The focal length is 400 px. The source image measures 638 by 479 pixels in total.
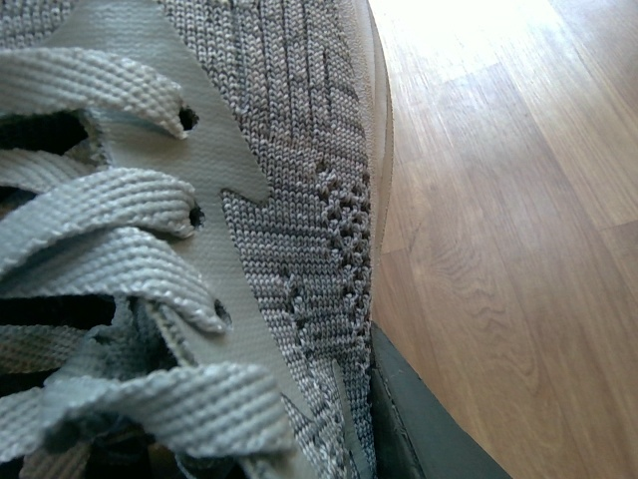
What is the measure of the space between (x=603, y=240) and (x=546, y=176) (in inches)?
3.95

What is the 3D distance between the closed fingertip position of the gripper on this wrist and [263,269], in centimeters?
3.9

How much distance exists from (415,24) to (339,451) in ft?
2.295

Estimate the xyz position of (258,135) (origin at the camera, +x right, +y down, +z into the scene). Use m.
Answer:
(-0.011, -0.020, 0.072)

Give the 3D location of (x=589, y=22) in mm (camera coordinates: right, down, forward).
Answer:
(367, -301, 535)

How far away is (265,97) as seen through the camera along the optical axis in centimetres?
7.5

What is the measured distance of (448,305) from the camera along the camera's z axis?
0.495 metres

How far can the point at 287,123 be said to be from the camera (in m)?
0.077

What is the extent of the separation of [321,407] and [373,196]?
51 mm

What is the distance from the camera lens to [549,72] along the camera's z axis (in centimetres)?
53.2

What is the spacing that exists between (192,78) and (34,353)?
0.055 m

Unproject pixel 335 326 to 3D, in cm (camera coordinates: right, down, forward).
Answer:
(0.3, 1.6, 7.8)

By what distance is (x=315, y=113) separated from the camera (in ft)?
0.266

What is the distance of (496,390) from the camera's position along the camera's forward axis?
45.1 centimetres

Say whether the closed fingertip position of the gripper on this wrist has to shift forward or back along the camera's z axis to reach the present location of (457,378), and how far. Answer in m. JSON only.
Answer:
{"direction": "forward", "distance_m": 0.368}

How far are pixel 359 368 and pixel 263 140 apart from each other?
0.048 metres

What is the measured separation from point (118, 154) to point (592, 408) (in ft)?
1.694

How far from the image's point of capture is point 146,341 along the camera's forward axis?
0.198 feet

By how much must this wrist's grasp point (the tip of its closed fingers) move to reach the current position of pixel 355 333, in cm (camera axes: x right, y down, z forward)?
(-0.1, -0.4, -1.9)

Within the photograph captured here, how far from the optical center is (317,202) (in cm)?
7.8

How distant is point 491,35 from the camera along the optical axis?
574 mm

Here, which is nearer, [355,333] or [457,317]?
[355,333]

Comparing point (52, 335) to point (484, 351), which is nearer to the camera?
point (52, 335)

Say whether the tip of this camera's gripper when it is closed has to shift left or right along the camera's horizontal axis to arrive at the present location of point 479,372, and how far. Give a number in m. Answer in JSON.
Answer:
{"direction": "right", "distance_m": 0.180}

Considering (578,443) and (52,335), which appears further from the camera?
(578,443)
